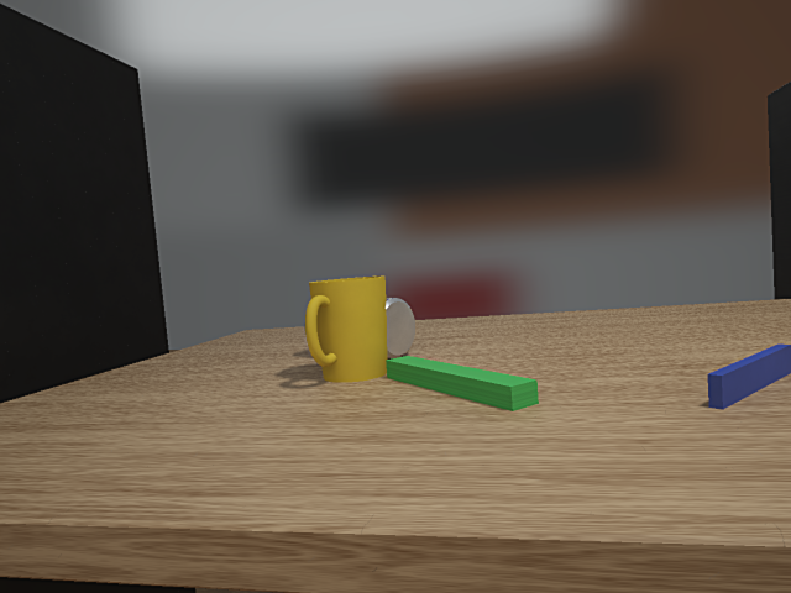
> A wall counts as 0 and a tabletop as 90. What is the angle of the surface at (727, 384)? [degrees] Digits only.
0
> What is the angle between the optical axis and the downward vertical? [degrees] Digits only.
86
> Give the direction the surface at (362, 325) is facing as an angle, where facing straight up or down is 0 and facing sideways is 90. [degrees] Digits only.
86
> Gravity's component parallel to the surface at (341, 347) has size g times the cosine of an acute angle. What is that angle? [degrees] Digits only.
4
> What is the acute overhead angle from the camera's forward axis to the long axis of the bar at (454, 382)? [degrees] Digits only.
32
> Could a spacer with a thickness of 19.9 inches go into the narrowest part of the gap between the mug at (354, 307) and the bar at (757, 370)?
no
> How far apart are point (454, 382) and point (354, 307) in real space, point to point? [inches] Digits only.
4.8
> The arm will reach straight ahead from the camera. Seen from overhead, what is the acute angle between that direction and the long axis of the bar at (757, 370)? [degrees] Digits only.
53
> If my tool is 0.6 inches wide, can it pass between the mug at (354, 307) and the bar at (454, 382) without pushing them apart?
no
